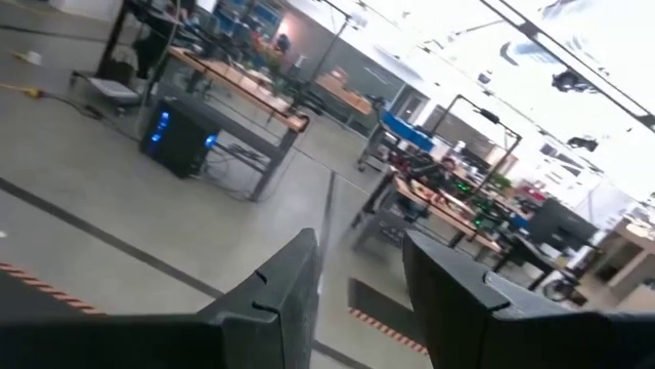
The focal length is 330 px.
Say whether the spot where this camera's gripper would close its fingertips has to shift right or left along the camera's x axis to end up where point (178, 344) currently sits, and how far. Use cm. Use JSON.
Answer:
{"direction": "left", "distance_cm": 2.7}

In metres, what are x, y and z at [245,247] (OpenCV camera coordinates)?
(-0.663, 0.470, 2.469)

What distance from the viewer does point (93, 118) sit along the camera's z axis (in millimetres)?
2701

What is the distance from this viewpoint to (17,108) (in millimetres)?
2282

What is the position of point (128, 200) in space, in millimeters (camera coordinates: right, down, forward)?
(-1355, 105, 2164)

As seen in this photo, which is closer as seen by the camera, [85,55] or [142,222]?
[142,222]

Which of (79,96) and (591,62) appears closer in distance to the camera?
(79,96)

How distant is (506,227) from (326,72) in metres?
2.893

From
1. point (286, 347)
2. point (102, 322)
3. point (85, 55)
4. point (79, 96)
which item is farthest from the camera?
point (85, 55)

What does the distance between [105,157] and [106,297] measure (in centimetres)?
127.4

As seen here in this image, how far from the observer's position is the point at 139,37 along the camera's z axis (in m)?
2.938

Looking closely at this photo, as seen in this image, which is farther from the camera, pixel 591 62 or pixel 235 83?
pixel 591 62

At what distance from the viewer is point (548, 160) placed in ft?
13.973

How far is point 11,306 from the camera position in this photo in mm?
1282

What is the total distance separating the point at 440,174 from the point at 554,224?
127.2 cm

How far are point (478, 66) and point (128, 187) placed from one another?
407.8cm

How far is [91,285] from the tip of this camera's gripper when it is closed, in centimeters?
190.5

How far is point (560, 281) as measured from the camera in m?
3.457

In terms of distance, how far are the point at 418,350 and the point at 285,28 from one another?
12.531 ft

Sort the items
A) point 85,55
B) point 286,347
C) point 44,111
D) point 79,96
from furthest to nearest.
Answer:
point 85,55, point 79,96, point 44,111, point 286,347

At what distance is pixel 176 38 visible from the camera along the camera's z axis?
9.554ft

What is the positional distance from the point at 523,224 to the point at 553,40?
2096 mm

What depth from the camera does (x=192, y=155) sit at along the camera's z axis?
274.7 centimetres

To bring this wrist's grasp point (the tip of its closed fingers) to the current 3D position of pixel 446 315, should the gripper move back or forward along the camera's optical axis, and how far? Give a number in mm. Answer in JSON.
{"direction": "back", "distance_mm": 35}

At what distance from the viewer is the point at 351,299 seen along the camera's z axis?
105.81 inches

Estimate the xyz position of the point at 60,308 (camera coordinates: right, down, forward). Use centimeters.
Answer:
(-115.5, 52.2, 138.3)

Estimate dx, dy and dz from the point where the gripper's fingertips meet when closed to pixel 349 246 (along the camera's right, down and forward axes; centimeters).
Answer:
(15.3, 62.6, 334.0)
